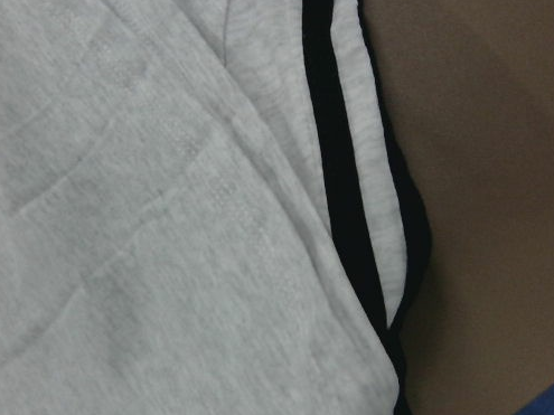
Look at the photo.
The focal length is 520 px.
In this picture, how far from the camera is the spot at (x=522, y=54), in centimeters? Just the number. 18.7
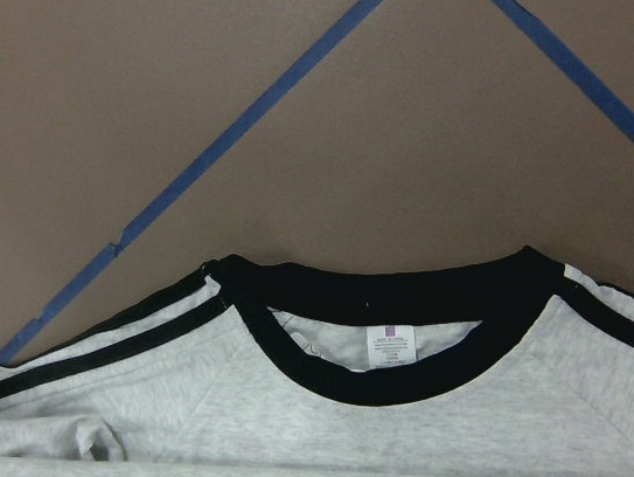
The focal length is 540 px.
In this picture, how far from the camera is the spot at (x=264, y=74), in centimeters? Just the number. 31.9
